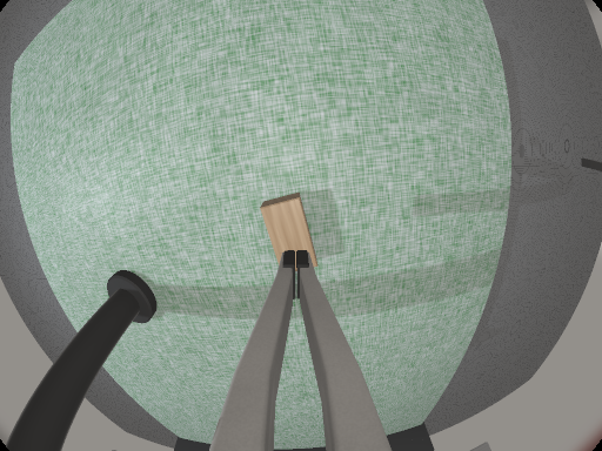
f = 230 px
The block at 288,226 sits 8.7 in from the camera.
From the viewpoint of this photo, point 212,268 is 10.5 in away.
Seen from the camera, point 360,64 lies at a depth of 7.6 in.
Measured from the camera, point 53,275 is 10.7 in away.
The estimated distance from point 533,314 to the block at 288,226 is 113.6 in.
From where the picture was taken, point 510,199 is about 38.2 in away.
